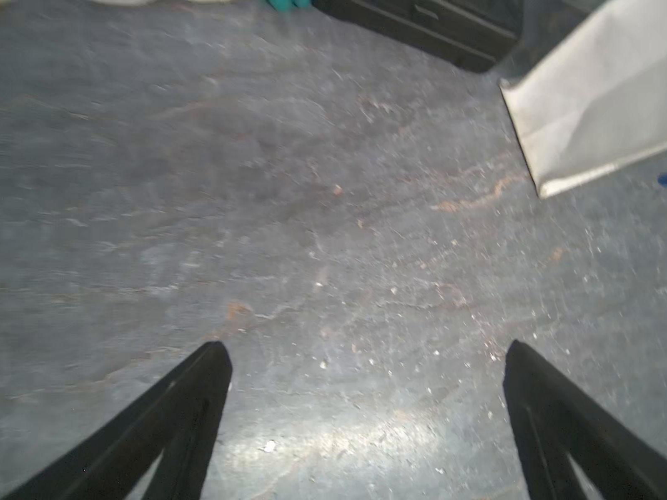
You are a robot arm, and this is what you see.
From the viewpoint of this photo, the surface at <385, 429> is 10.5 in away.
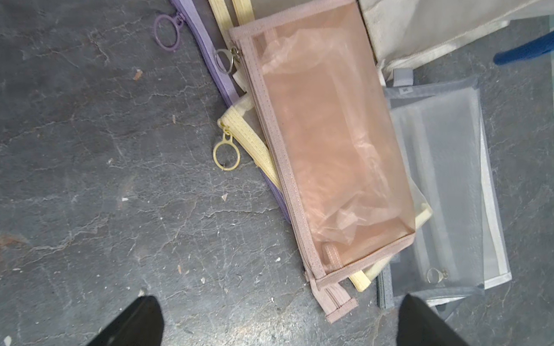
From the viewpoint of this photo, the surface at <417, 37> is 12.5 in away.
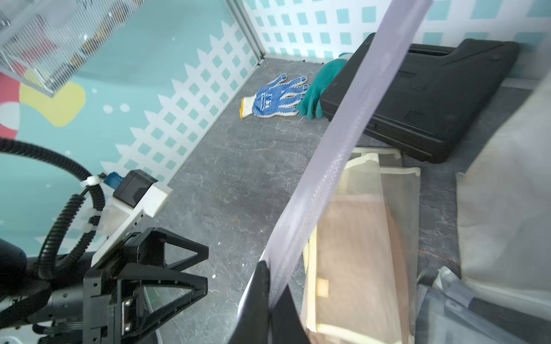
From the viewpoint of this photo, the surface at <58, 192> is 19.6 in away.
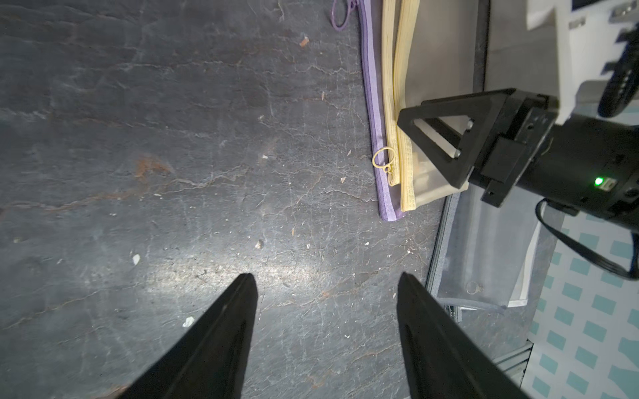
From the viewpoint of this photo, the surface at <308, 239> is 8.2 in away.
